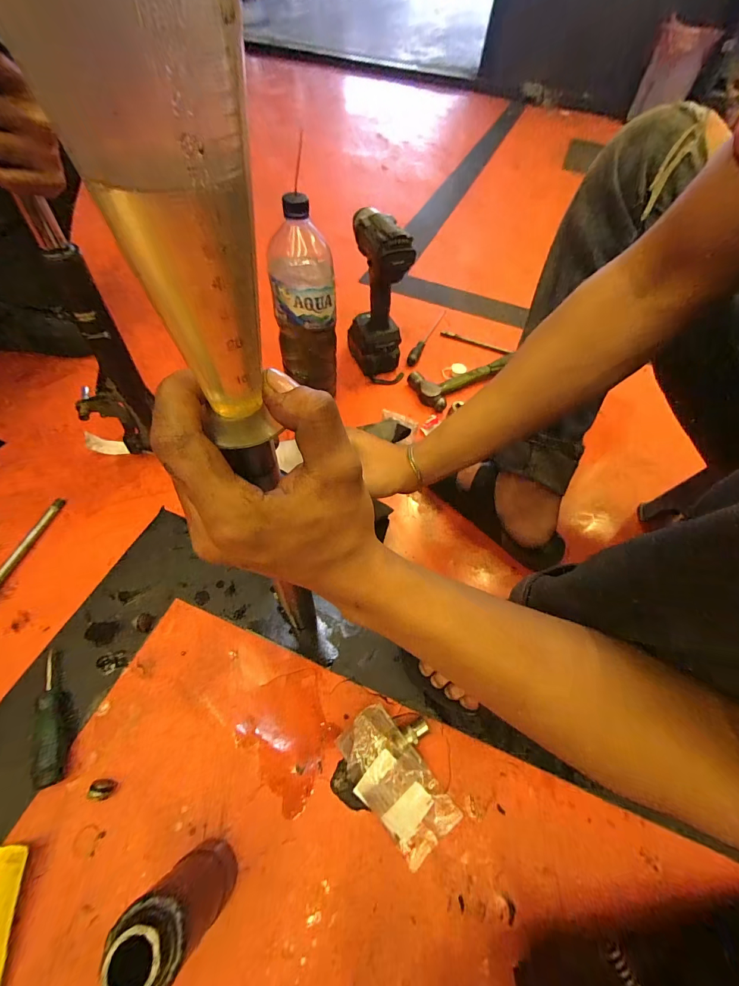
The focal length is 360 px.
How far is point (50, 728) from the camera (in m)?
0.38
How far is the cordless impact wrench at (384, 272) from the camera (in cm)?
66.0
